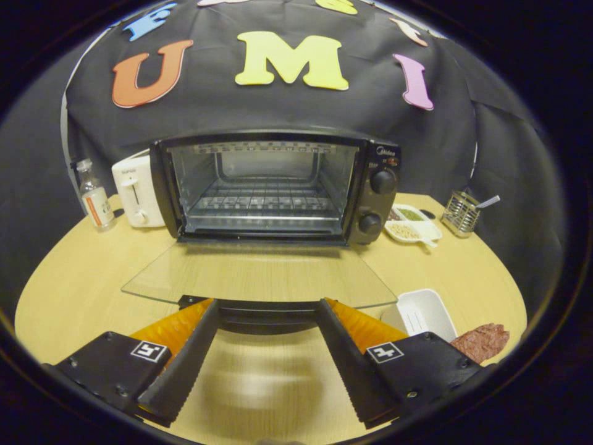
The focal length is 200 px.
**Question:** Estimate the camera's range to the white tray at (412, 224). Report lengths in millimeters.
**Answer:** 404 millimeters.

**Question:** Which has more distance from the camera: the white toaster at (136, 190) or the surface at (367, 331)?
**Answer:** The white toaster at (136, 190).

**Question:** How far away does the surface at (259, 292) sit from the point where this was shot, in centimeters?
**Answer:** 23.7 centimeters.

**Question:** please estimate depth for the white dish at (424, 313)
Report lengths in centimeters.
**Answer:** 18.9 centimeters.

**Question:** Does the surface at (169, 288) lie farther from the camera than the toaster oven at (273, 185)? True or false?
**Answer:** False.

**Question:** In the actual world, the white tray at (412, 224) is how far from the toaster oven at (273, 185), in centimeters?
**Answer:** 33.9 centimeters.

